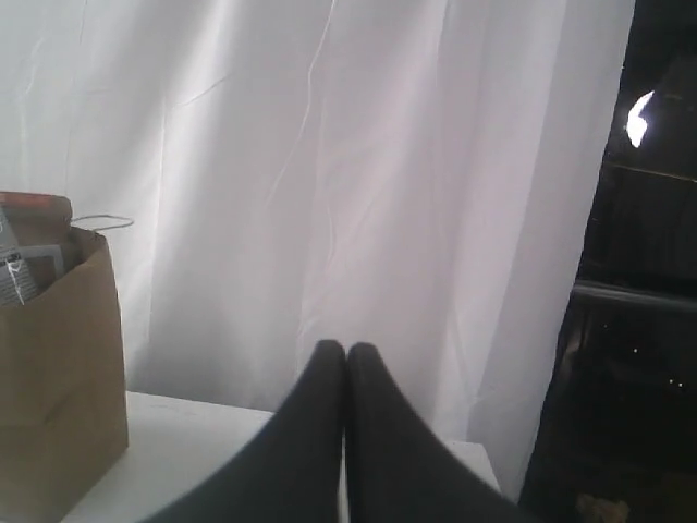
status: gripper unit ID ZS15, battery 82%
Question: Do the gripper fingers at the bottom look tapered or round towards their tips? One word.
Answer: Tapered

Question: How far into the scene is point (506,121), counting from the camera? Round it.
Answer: 31 inches

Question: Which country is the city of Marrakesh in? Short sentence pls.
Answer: Marrakesh is in Morocco.

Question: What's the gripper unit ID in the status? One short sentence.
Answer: The gripper unit ID is ZS15.

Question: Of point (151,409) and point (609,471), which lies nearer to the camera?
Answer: point (151,409)

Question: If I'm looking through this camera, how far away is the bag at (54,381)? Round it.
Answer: 20 inches

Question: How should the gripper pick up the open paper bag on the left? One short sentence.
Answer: Grip it gently and keep it upright so the contents don't spill out.

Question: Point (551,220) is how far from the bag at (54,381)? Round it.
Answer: 27 inches

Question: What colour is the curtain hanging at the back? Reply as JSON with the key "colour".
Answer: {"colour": "white"}

